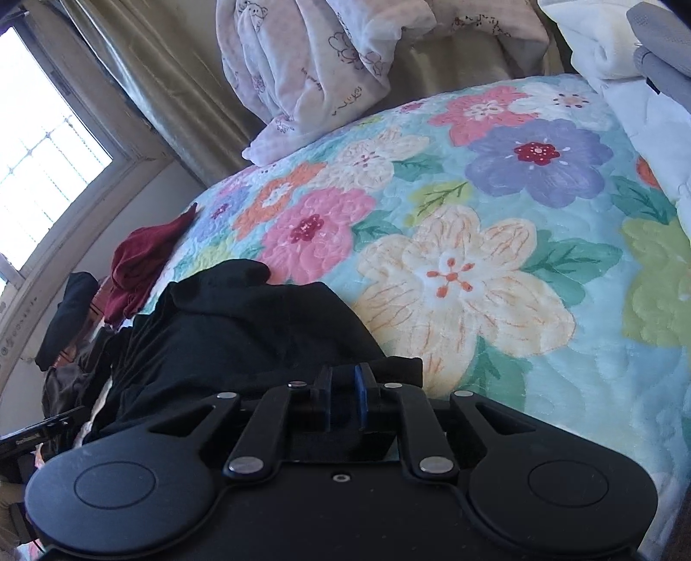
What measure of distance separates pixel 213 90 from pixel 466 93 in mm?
1112

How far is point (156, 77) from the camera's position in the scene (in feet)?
2.80

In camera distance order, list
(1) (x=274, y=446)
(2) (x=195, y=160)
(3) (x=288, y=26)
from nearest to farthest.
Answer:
(1) (x=274, y=446), (3) (x=288, y=26), (2) (x=195, y=160)

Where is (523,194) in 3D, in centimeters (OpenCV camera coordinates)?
(15.0, -8.8, 22.4)

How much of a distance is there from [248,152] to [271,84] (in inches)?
7.56

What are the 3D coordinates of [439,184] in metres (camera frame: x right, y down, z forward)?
(0.096, -0.113, 0.287)

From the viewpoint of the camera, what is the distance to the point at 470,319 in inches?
7.33

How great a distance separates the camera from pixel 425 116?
39.8 cm

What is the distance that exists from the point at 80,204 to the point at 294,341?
123.8cm

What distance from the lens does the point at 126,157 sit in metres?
1.04

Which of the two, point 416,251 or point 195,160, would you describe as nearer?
point 416,251

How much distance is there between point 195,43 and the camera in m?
0.95

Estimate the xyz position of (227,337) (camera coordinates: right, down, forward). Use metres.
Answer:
(-0.106, 0.034, 0.291)

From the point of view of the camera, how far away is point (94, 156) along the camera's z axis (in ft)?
3.13

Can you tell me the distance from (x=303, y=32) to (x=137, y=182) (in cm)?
94.7

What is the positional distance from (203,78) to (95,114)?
49.1 cm

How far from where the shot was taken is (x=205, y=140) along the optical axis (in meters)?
1.03

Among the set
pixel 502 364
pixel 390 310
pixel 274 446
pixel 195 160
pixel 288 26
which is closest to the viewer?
pixel 274 446

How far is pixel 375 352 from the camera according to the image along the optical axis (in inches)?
7.40

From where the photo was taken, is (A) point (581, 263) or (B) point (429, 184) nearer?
(A) point (581, 263)

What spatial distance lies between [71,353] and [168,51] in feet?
3.83

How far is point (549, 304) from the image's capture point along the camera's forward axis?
16.1cm

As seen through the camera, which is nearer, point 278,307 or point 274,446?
point 274,446
